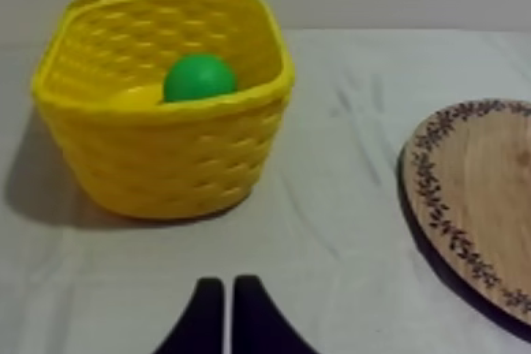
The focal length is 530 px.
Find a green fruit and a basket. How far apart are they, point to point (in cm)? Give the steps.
Green fruit: pixel (201, 78), depth ≈ 47.5 cm
Basket: pixel (165, 152), depth ≈ 35.7 cm
Difference across the image ≈ 7.2 cm
Depth difference = 47.5 - 35.7 = 11.8 cm
Distance = sqrt(difference across the image^2 + depth difference^2) = sqrt(7.2^2 + 11.8^2) = 13.8 cm
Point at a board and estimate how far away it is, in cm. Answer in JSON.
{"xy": [501, 207], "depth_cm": 40.4}
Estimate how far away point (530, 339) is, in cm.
30.0
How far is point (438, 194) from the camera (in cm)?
41.1
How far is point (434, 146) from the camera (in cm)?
46.5
